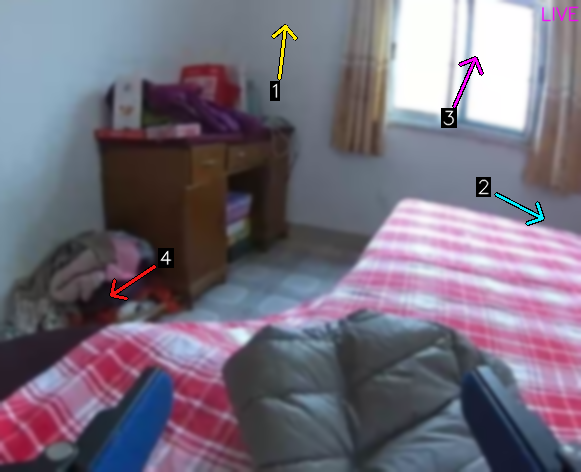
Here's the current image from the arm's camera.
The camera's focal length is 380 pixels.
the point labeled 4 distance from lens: 1.47 metres
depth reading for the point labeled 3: 2.04 metres
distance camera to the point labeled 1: 2.38 metres
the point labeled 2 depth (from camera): 2.02 metres
